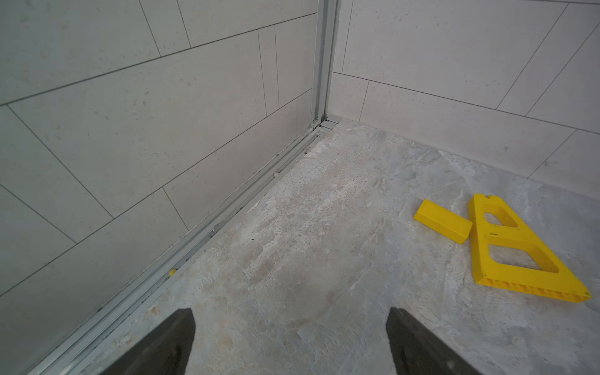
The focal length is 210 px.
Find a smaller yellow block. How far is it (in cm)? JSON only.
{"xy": [432, 215], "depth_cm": 27.0}
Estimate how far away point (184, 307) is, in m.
0.22
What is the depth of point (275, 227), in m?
0.28
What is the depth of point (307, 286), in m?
0.23
